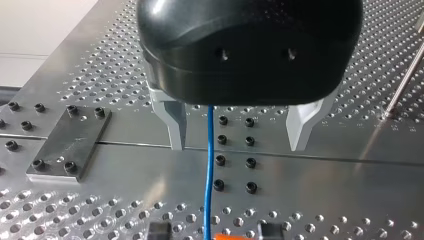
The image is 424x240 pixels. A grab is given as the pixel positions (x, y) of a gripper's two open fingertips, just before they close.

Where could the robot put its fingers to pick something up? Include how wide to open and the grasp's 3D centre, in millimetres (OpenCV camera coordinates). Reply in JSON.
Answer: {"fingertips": [[196, 173], [224, 174]], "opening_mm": 27, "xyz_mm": [-5, 42, 285]}

